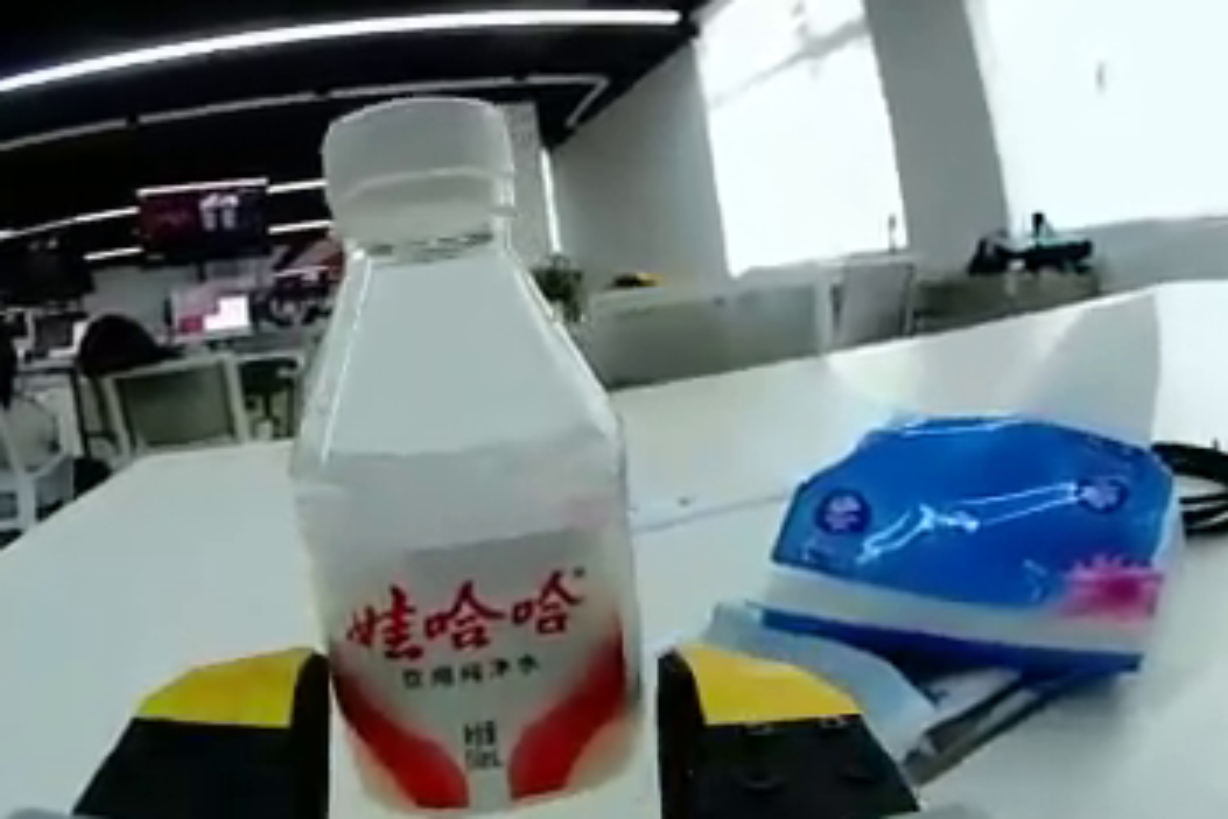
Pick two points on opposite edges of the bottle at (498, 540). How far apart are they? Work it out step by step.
Physical size ≈ 4.9 cm
Edge pixels: (311, 559), (628, 527)
Size in the image = √((628 − 311)² + (559 − 527)²) = 319 px
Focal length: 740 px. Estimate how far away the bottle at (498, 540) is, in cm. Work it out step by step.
Distance from the camera = focal length × physical size / size in the image = 740 × 4.9 / 319 = 11.4 cm
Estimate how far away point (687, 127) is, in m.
5.062
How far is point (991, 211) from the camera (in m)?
2.632
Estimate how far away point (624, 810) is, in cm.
17.9
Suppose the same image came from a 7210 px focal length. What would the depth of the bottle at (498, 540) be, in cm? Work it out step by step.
Distance from the camera = focal length × physical size / size in the image = 7210 × 4.9 / 319 = 110.7 cm
